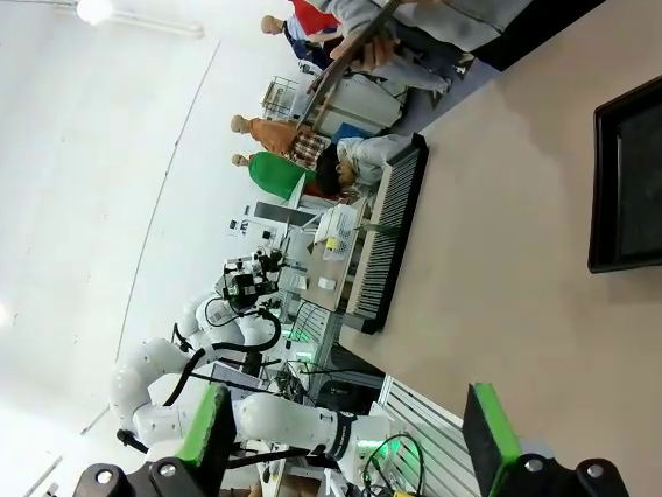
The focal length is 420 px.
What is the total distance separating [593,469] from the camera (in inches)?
3.25

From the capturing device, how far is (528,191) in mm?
540

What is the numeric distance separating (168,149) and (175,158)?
15.6 centimetres

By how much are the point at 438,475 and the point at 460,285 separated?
41.6cm

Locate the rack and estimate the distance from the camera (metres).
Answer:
(385, 232), 1.030 metres

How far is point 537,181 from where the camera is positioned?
0.524 metres

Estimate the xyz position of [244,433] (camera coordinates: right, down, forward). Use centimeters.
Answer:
(-20.5, 42.9, 90.0)

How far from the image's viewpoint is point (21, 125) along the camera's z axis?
4.581m

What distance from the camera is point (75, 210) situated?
489.3 cm

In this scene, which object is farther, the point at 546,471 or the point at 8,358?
the point at 8,358

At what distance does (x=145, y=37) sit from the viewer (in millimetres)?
5263

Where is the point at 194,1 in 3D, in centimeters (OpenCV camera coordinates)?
(-186.5, -338.8, 483.9)

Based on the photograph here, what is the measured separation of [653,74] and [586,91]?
0.118 metres

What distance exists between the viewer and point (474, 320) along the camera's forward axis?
58.5 centimetres

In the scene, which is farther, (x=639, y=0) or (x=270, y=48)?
(x=270, y=48)

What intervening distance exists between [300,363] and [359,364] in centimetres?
32.1

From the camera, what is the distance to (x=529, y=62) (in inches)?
24.04

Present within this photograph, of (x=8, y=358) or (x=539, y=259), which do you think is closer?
(x=539, y=259)
